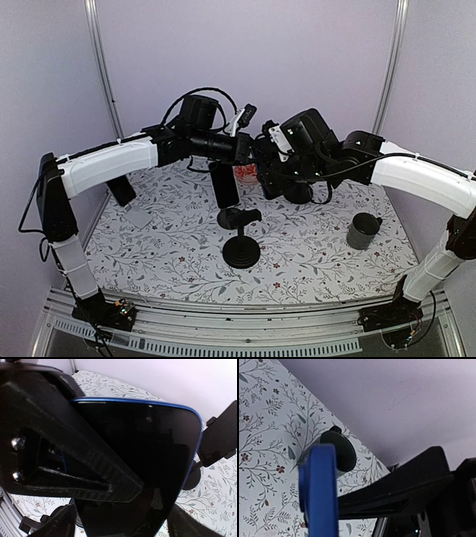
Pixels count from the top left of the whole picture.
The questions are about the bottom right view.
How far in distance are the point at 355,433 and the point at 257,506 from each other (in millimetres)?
421

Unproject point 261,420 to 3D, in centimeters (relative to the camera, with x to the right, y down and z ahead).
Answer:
(-20.0, -5.7, 47.6)

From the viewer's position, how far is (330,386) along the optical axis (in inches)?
26.52

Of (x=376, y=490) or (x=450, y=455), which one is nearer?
(x=376, y=490)

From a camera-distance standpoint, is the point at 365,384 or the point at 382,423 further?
the point at 382,423

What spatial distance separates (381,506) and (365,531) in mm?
407

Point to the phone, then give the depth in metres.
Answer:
[319,502], 0.061 metres

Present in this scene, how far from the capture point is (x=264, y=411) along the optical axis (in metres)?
0.493

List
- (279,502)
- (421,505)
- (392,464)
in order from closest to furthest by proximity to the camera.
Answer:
(421,505) < (279,502) < (392,464)

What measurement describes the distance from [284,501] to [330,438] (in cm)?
15.0

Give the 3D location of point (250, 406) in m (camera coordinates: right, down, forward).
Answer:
(-0.225, -0.087, 0.471)

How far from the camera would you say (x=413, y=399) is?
629mm

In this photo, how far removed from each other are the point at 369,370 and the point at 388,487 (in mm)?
539

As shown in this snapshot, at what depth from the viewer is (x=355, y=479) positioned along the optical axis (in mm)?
591

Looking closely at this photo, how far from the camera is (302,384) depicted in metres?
0.634

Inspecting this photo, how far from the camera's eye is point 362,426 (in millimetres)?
718

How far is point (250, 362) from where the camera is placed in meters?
0.532

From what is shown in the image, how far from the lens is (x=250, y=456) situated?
0.417 meters
